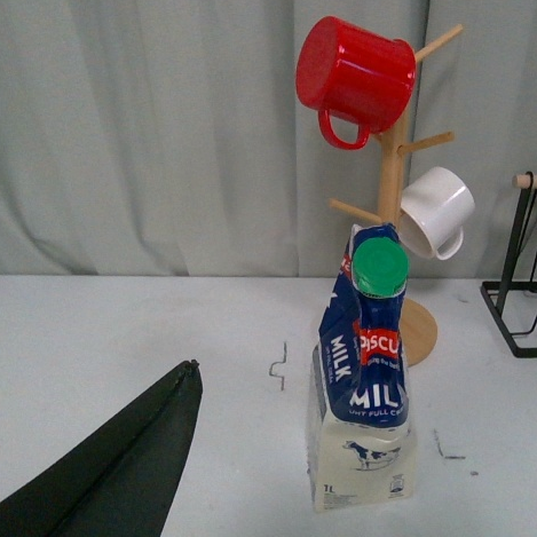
How far must you still advance to be level with the cup at (354, 76) in cm? Format: JSON
Answer: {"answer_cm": 27.3}
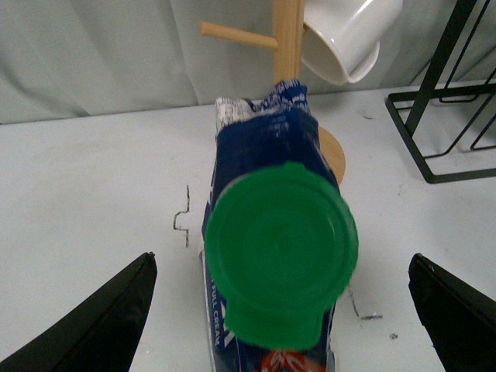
How far must you still advance to be level with the cup at (345, 29) in cm? Format: JSON
Answer: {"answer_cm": 16.3}
